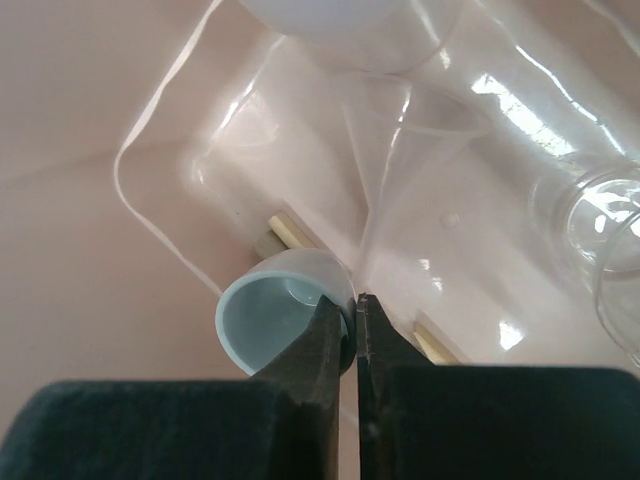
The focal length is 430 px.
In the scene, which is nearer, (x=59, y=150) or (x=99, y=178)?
(x=59, y=150)

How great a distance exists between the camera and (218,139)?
0.228 m

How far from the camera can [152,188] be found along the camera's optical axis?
0.220 metres

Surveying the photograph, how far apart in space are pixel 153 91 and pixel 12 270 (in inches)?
3.38

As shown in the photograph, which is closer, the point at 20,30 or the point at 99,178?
the point at 20,30

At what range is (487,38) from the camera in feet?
0.583

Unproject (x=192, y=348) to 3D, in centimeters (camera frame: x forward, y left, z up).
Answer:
(17.7, 5.0, -4.3)

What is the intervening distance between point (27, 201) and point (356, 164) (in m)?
0.133

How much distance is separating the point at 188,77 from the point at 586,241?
0.629 feet

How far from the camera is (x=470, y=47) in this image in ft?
0.593

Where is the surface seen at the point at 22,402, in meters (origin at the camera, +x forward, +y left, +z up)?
(0.129, 0.084, -0.046)

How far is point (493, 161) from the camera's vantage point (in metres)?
0.190

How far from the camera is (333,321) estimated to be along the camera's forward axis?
0.111 meters

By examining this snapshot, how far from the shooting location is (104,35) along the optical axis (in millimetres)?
150

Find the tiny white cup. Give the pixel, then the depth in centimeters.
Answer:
[267, 318], 14.6 centimeters

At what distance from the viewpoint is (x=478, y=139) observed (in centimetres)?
19.0

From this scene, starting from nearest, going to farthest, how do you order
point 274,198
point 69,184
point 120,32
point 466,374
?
1. point 466,374
2. point 120,32
3. point 69,184
4. point 274,198

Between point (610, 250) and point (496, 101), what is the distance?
0.085 m
